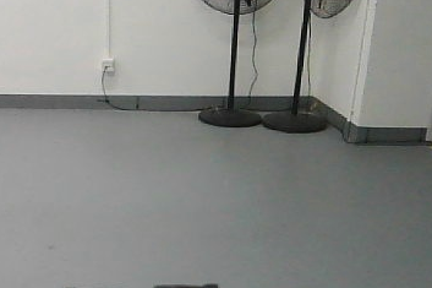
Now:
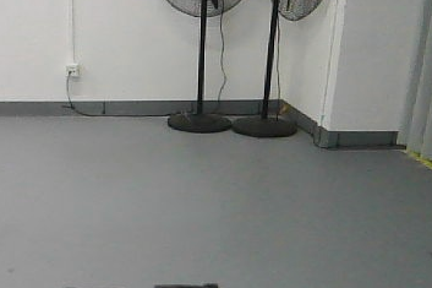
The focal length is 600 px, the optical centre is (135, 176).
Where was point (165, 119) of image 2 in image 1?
[197, 114]
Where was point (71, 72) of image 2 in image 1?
[107, 67]
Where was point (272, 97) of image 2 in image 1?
[302, 93]
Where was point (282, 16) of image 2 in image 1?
[313, 14]
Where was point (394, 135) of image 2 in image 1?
[423, 131]
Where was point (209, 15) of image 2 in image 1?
[242, 12]
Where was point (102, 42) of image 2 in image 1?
[137, 38]
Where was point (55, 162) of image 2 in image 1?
[91, 152]
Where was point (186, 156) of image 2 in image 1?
[216, 148]
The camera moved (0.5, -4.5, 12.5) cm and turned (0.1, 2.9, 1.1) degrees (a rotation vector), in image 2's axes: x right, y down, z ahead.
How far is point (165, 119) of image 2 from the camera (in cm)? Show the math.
Same point in image 1: (197, 114)
Lens distortion: small
Corrected for the turn = (197, 114) rotated by (-0.1, -2.9, -1.1) degrees = (165, 114)
Disparity in y = 114 − 119 = -5 px, too small to triangulate
Estimated depth ≈ 375.0 cm
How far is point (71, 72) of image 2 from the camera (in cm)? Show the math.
Same point in image 1: (107, 67)
Lens distortion: small
Corrected for the turn = (107, 67) rotated by (-0.1, -2.9, -1.1) degrees = (74, 69)
Disparity in x = 74 − 71 = 3 px, too small to triangulate
Estimated depth ≈ 367.0 cm
